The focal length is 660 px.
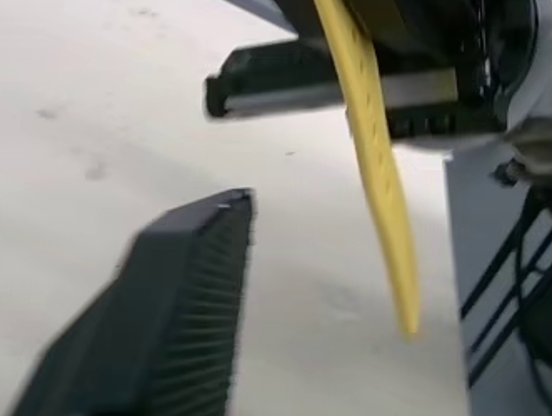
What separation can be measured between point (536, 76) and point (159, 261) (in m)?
0.166

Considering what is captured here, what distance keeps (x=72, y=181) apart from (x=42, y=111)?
6.4cm

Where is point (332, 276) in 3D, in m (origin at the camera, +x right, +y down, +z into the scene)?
(0.030, 0.036, 0.352)

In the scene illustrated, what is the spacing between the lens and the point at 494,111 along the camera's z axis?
17.1 cm

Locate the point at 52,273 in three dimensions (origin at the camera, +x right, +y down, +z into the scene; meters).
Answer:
(-0.087, 0.025, 0.276)

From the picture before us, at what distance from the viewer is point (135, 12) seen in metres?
0.557

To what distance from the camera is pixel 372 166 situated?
11.7 cm

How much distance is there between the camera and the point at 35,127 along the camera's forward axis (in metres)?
0.354

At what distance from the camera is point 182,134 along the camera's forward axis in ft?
1.359

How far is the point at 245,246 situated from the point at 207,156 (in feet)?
1.022

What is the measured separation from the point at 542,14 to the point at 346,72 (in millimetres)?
116

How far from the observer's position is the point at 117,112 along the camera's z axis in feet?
1.321

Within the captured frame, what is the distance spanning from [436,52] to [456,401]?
0.681ft

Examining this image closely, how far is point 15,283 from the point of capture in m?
0.265

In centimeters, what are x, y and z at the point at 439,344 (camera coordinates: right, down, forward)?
(8.4, 7.0, 33.9)

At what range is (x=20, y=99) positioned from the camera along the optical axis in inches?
14.62

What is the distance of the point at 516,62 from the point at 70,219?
0.208 m

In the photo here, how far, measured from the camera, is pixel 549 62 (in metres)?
0.206
